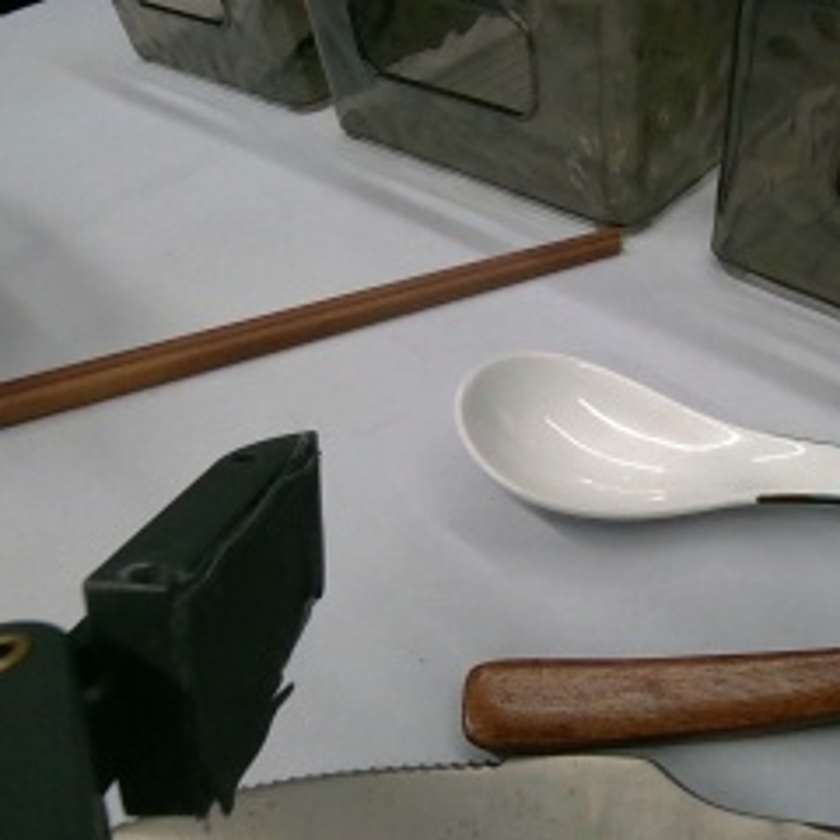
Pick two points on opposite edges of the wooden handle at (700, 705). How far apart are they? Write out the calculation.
True span ≈ 1.2 cm
Edges: (699, 659), (702, 733)
Apparent span = √((702 - 699)² + (733 - 659)²) = 74 px
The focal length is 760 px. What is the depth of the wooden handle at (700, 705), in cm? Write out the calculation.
Distance = focal length × true span / apparent span = 760 × 1.2 / 74 = 12.3 cm
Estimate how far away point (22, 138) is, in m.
0.348
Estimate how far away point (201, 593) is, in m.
0.064
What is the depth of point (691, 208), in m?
0.245
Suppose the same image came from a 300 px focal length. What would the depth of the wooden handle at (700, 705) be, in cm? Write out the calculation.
Distance = focal length × true span / apparent span = 300 × 1.2 / 74 = 4.9 cm
